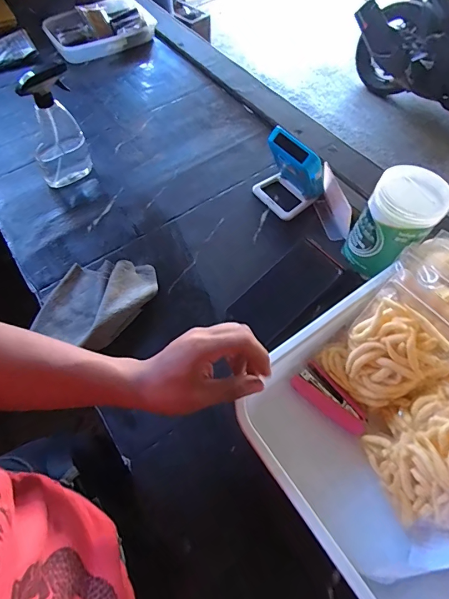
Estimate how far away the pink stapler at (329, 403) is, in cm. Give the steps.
Edge pixels: (300, 372), (363, 433)
True span across the line of sight ≈ 11.8 cm
Apparent span = √((363 − 300)² + (433 − 372)²) = 88 px
Focal length ≈ 380 px
Distance from the camera = focal length × true span ÷ apparent span = 380 × 11.8 ÷ 88 = 51.0 cm
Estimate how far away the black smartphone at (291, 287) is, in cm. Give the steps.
Edge pixels: (325, 252), (250, 328)
True span across the line of sight ≈ 16.1 cm
Apparent span = √((325 − 250)² + (328 − 252)²) = 107 px
Distance from the camera = focal length × true span ÷ apparent span = 380 × 16.1 ÷ 107 = 57.2 cm
